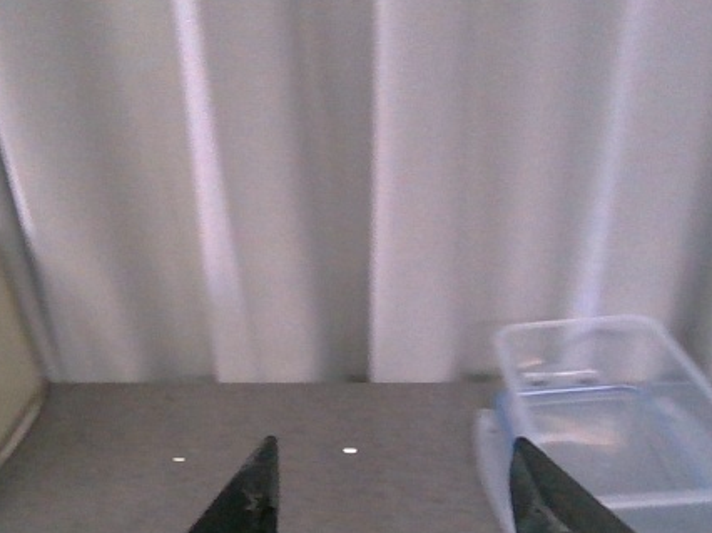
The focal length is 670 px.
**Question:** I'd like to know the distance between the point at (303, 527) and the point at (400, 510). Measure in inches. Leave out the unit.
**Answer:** 2.7

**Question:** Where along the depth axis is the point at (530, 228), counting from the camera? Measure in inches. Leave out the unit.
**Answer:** 21.8

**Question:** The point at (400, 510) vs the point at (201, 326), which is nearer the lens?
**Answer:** point at (400, 510)

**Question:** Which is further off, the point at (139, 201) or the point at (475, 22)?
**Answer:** point at (139, 201)

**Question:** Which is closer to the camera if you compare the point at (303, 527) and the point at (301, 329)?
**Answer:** point at (303, 527)

